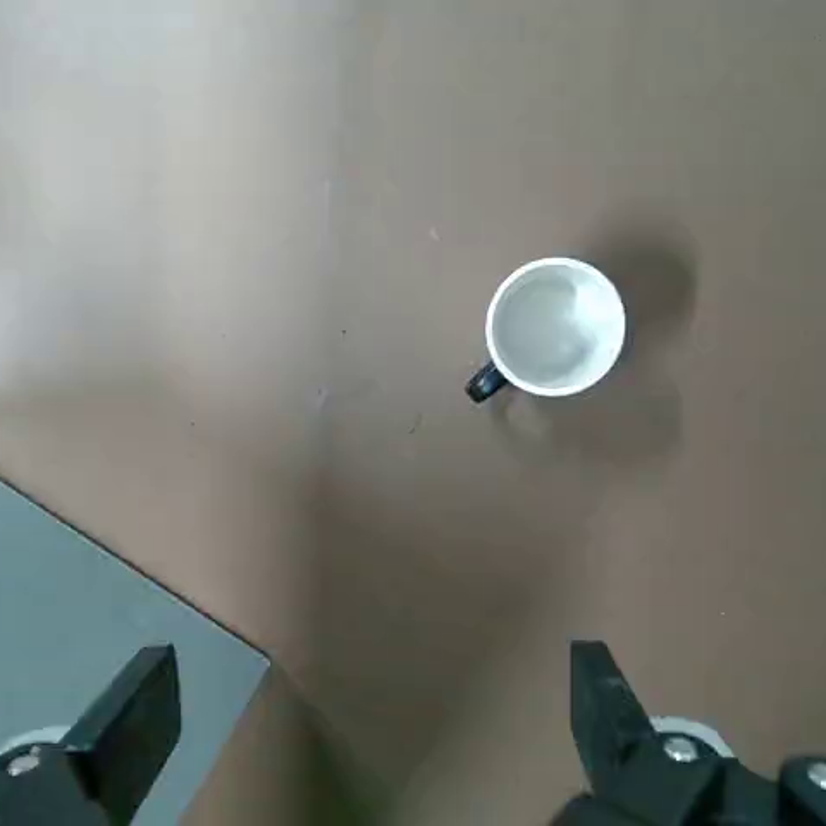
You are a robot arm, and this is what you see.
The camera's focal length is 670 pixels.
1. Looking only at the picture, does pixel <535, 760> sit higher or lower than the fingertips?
lower
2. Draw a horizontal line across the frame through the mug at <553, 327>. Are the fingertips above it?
no
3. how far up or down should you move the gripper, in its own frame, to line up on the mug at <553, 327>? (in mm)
81 millimeters up
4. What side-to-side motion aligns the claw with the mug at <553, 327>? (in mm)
118 millimeters right
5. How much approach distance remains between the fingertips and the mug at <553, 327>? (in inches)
about 15.7 inches
